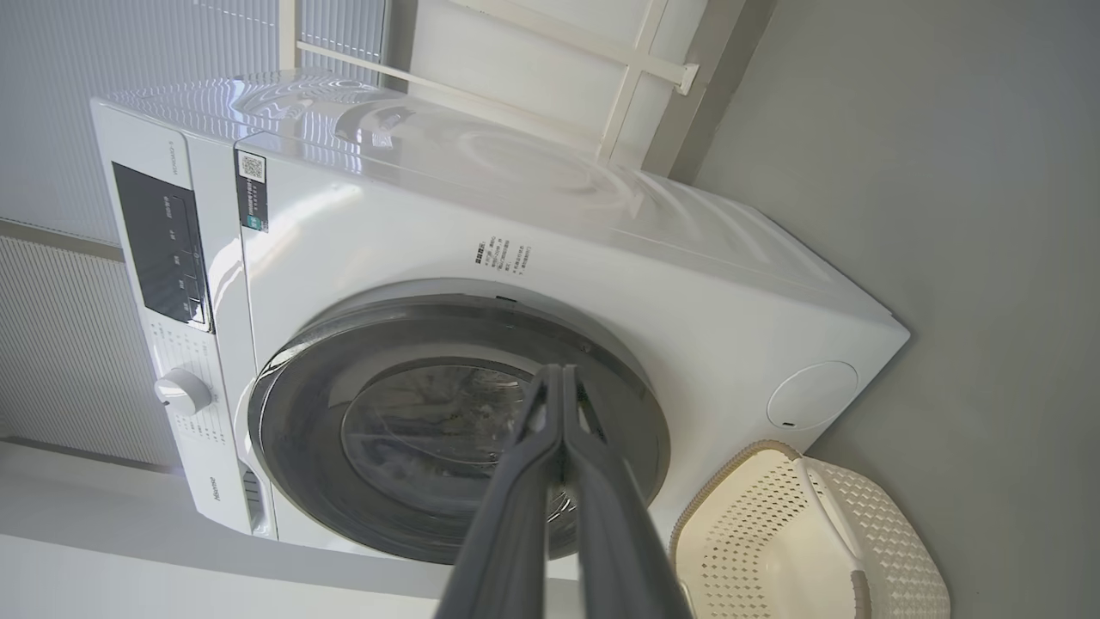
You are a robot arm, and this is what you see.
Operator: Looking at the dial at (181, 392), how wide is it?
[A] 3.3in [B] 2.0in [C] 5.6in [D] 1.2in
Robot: B
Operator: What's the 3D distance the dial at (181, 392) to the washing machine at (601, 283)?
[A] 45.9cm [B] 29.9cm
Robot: A
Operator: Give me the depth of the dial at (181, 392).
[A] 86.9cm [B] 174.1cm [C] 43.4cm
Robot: C
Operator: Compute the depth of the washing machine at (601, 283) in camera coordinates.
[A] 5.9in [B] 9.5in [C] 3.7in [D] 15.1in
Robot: D
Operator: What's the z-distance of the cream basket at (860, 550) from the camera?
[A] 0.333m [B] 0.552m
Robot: A
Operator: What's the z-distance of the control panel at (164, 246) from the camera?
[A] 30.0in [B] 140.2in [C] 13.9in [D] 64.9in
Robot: C
